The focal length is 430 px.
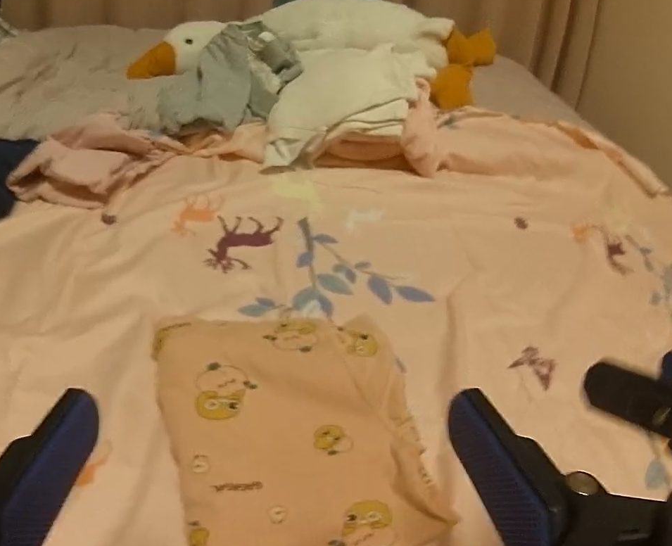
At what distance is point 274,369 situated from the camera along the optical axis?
0.328 m

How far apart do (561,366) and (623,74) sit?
59.51 inches

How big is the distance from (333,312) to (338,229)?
155 mm

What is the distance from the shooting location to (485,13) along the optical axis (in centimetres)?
130.2

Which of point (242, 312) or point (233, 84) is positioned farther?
point (233, 84)

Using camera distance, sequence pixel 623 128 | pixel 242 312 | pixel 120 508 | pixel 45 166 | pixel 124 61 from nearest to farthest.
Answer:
pixel 120 508
pixel 242 312
pixel 45 166
pixel 124 61
pixel 623 128

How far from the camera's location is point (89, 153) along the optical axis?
1.769 feet

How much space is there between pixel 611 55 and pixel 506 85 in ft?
2.327

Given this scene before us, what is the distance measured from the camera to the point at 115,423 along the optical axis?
29.4cm

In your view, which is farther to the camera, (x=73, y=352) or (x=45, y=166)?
(x=45, y=166)

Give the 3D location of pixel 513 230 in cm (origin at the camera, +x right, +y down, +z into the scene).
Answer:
(26.9, -6.3, 61.7)

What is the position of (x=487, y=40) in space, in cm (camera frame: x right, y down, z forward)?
(51.2, -73.6, 119.7)

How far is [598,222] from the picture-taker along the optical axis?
67.7 cm

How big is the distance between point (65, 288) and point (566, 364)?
21.41 inches

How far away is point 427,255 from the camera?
54.0cm

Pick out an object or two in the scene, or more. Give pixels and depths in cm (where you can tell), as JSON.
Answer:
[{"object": "pink bedspread", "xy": [490, 238], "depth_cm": 58.9}, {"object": "small peach garment", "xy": [300, 449], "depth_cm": 28.9}, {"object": "plush goose", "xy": [195, 48]}]

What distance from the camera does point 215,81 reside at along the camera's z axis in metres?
0.684

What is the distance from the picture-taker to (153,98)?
0.678m
